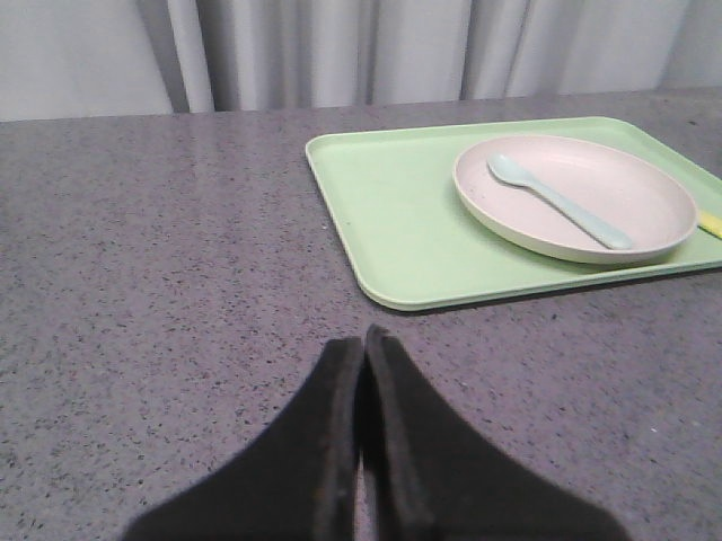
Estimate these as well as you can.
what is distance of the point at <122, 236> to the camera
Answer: 16.8 inches
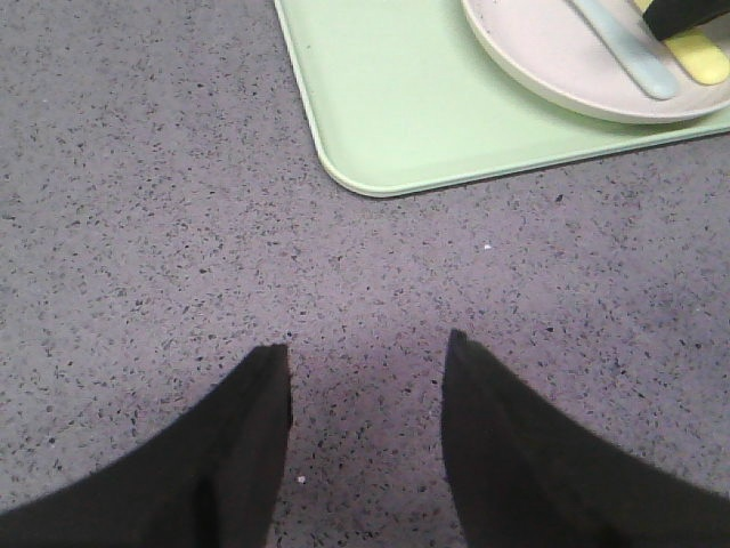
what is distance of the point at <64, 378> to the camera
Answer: 9.6 inches
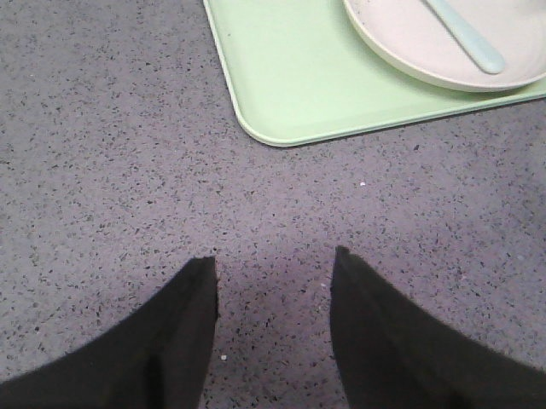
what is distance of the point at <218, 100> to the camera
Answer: 12.3 inches
